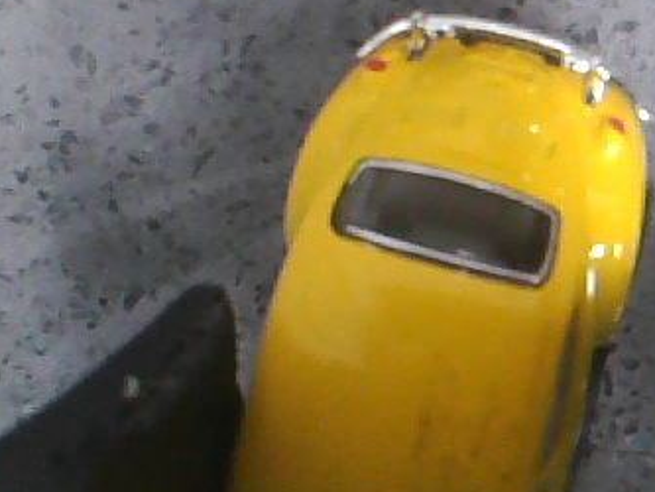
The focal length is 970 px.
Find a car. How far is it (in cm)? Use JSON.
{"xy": [465, 209], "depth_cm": 10.9}
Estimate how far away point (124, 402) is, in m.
0.080
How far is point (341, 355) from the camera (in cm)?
10.2
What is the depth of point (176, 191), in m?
0.150
